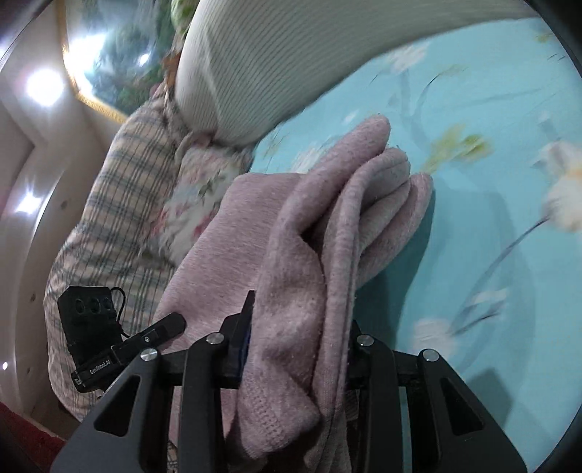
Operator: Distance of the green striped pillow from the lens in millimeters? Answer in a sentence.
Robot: No green striped pillow in view, so I can't say.
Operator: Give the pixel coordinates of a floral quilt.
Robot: (x=196, y=203)
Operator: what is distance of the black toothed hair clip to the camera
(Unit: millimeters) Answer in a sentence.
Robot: This photo doesn't show any black toothed hair clip.
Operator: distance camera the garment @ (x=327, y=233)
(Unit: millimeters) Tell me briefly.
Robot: 91 mm or so.
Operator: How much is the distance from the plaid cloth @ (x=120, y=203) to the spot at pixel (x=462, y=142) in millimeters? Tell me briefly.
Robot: Around 726 mm, point to point.
